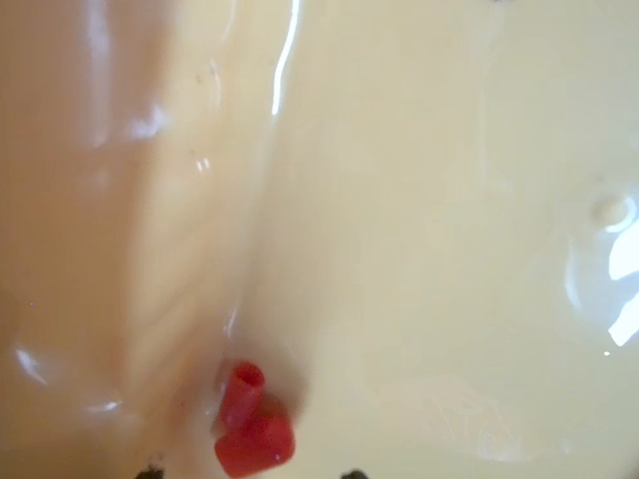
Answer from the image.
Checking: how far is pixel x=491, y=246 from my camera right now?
approximately 9.5 cm
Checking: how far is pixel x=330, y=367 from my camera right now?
approximately 11.1 cm
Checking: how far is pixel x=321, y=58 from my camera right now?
approximately 8.6 cm
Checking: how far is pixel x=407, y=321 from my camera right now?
approximately 10.4 cm
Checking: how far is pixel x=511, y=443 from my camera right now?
approximately 11.1 cm
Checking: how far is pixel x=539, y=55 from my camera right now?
approximately 8.1 cm
